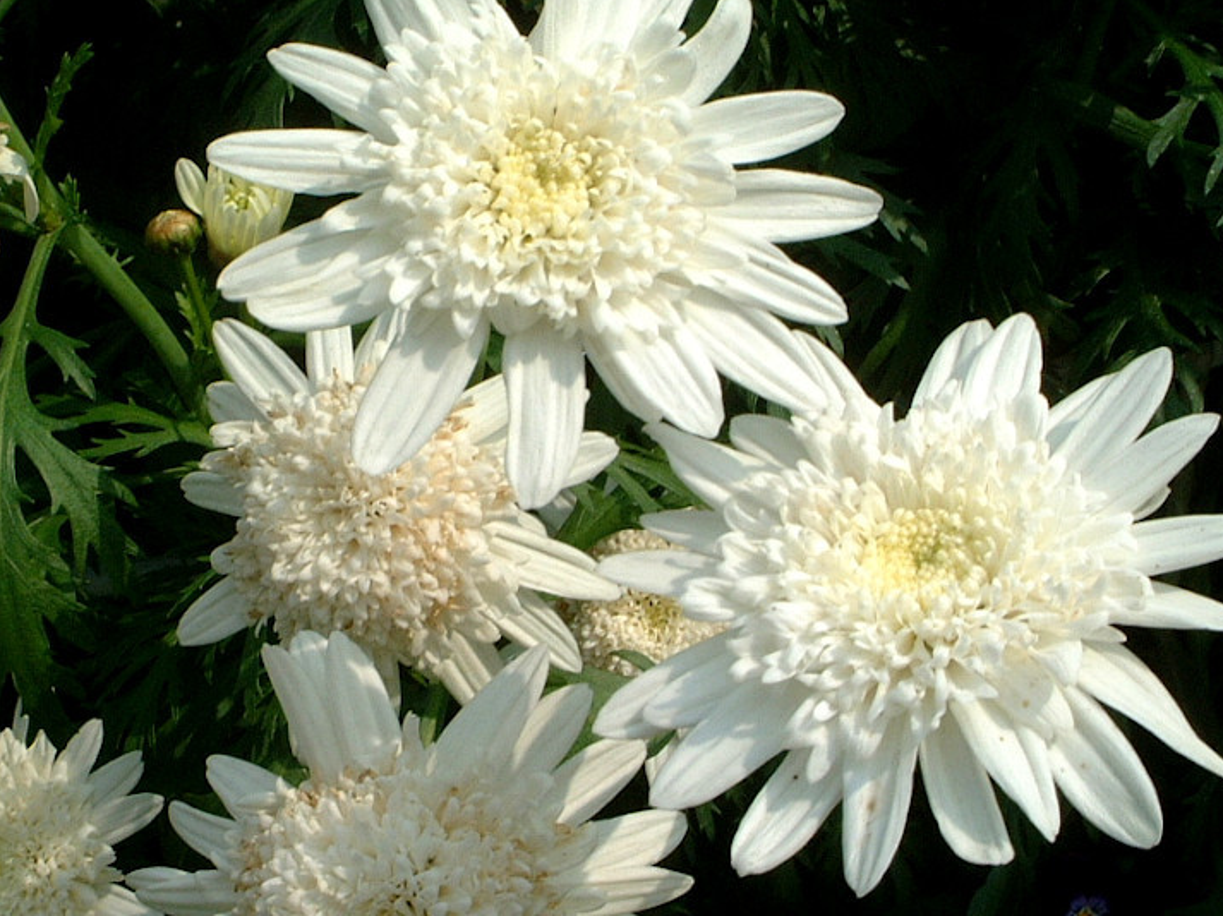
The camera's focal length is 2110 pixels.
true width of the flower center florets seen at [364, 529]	1.1 inches.
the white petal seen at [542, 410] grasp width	0.3 inches.
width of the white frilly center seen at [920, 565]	1.5 inches.
